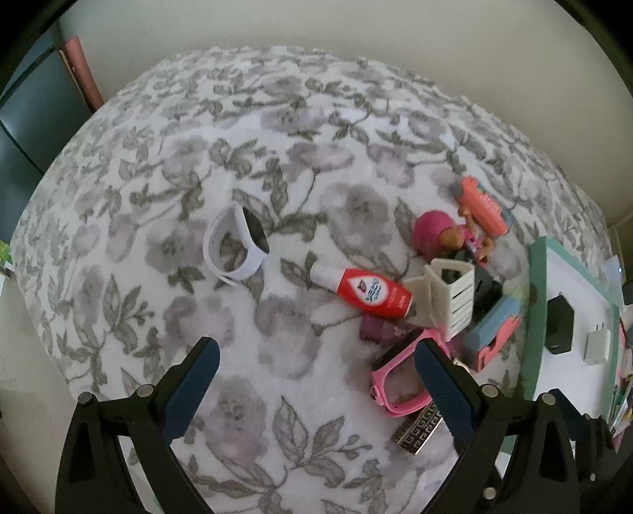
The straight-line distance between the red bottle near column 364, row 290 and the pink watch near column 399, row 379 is 75 millimeters.
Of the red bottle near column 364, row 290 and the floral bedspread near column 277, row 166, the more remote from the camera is the floral bedspread.
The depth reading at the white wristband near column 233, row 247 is 194 millimeters.
